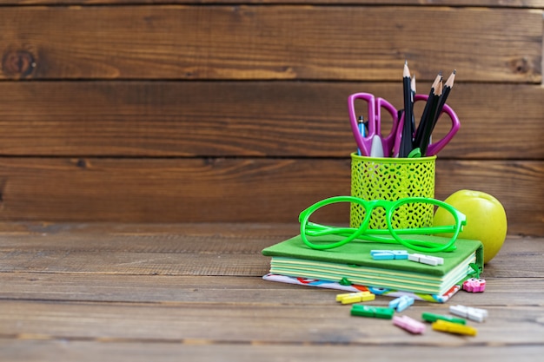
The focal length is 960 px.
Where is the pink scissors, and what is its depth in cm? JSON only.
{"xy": [438, 143], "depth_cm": 94.6}
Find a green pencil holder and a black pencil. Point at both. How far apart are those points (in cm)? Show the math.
Green pencil holder: pixel (393, 189), depth ≈ 92.0 cm
Black pencil: pixel (407, 115), depth ≈ 92.3 cm
Difference in the image plane ≈ 7.3 cm
Depth difference = 92.3 - 92.0 = 0.3 cm
Distance = sqrt(difference in the image plane^2 + depth difference^2) = sqrt(7.3^2 + 0.3^2) = 7.3 cm
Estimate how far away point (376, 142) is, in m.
0.94
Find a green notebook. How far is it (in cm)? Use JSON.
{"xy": [375, 270], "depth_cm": 80.6}
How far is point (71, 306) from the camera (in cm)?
78.1
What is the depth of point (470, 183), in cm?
112.5
